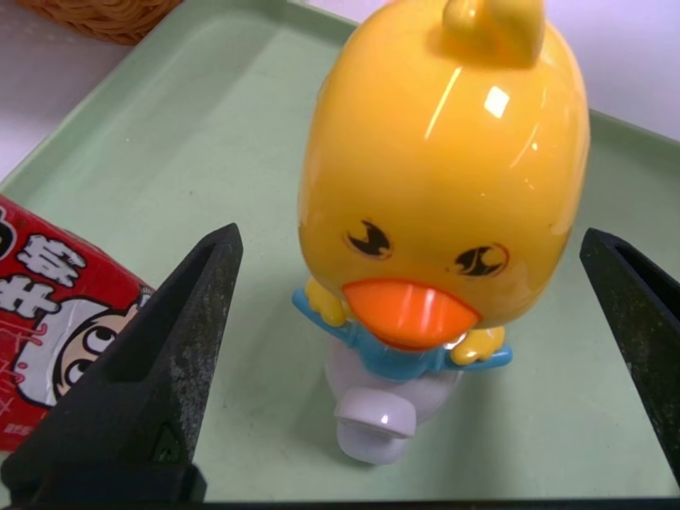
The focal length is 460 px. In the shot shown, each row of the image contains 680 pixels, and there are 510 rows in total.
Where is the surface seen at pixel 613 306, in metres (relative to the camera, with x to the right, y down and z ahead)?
(0.064, 0.012, 0.101)

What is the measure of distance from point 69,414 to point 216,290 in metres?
0.038

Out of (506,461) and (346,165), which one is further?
(506,461)

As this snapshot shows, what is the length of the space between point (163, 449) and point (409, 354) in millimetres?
53

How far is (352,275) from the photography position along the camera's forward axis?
7.4 cm

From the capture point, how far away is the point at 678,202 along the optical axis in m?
0.178

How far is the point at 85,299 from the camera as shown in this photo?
12.0 cm

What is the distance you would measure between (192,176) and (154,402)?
0.452 feet

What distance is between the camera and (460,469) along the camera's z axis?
0.469 feet

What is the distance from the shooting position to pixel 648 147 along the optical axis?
182 mm

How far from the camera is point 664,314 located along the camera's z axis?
0.082 m

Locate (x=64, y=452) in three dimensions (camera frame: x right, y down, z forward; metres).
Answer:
(-0.038, 0.027, 0.065)

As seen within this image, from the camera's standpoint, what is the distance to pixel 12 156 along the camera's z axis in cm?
20.8

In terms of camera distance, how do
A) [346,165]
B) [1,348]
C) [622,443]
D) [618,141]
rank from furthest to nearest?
[618,141] > [622,443] > [1,348] > [346,165]

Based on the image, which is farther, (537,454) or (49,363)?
(537,454)

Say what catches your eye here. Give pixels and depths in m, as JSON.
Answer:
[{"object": "duck", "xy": [441, 178], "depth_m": 0.059}]

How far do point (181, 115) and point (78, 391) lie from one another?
0.162 m

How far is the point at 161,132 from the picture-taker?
20.7cm
